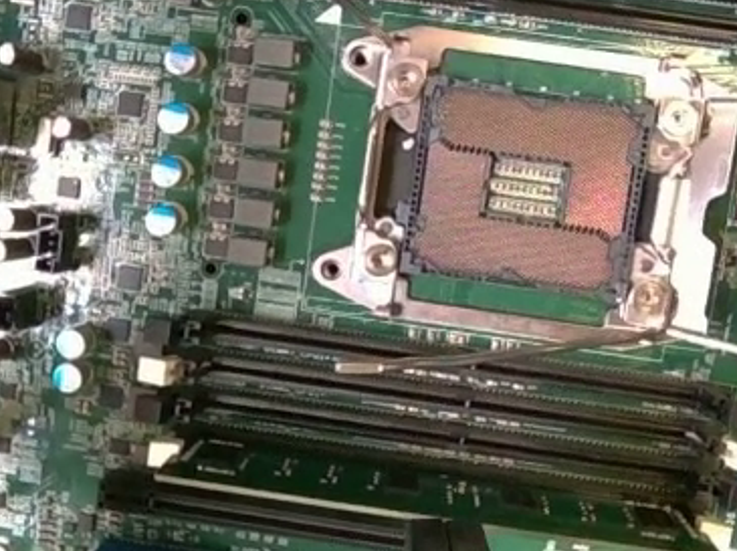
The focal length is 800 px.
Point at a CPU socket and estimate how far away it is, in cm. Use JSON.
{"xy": [517, 192], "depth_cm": 20.8}
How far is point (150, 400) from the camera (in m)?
0.20
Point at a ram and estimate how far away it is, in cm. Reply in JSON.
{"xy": [348, 477], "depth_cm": 20.0}
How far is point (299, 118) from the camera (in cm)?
20.9
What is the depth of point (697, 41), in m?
0.20
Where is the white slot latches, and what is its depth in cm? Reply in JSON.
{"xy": [162, 453], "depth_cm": 19.8}
